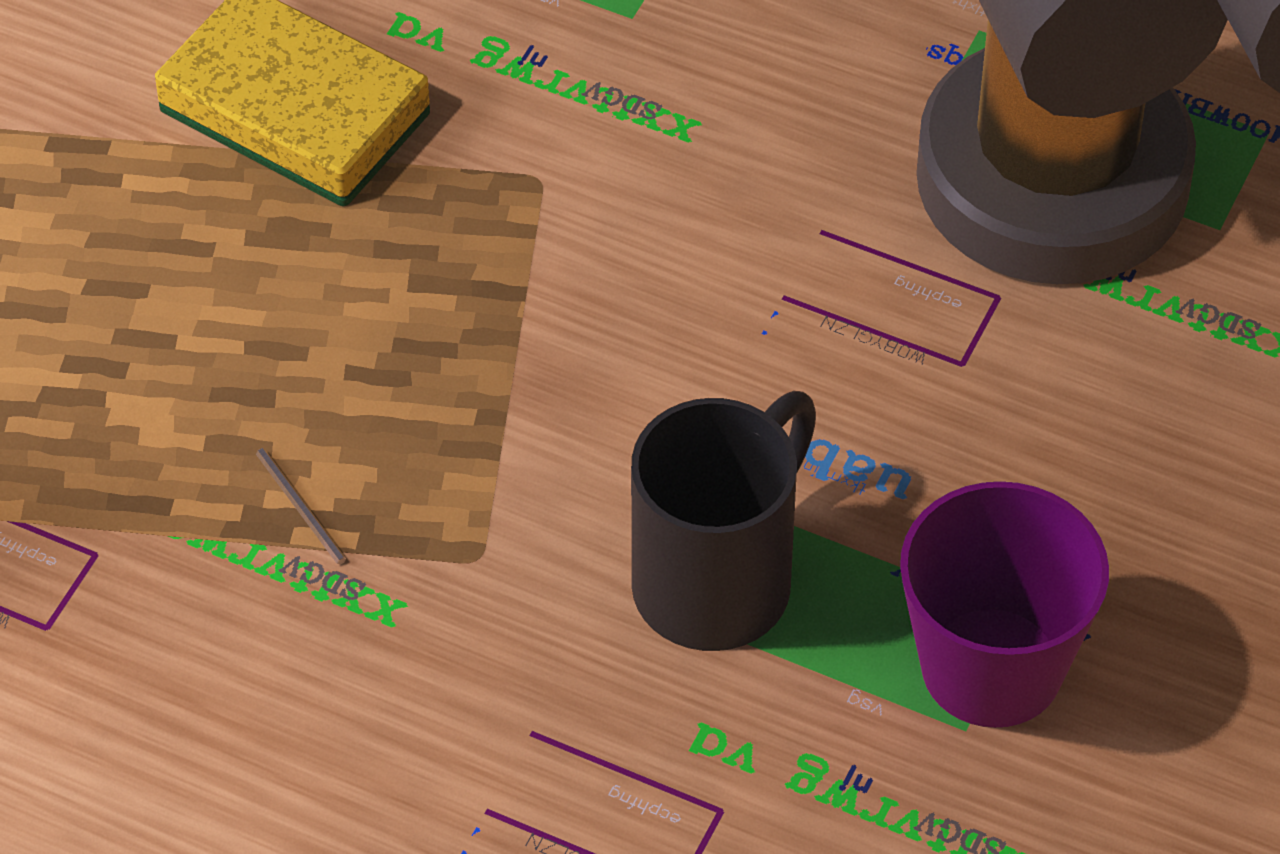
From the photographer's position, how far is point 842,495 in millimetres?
1831

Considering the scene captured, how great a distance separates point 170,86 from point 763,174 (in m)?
0.276

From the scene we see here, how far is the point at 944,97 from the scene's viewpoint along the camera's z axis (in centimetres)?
191.8

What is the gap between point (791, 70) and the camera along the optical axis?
1974mm

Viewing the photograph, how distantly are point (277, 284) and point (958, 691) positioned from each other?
379 mm

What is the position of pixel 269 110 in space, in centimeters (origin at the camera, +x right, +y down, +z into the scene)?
(-17.0, -14.5, 192.5)

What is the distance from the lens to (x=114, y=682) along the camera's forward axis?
1.775 meters

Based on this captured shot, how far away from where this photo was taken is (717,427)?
1764mm

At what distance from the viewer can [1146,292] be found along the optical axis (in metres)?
1.897

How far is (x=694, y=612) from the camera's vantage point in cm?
176.1

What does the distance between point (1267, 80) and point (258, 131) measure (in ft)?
1.569

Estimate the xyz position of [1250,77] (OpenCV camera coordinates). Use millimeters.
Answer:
(286, -164, 1971)

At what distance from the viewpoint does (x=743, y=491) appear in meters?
1.796

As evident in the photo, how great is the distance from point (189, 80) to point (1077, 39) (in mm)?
426

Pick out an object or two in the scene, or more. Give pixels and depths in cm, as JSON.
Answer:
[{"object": "mug", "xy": [716, 487], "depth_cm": 179.9}, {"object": "sponge", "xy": [294, 95], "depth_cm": 193.0}]

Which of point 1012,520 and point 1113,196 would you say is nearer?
point 1012,520

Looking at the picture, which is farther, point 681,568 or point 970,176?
point 970,176
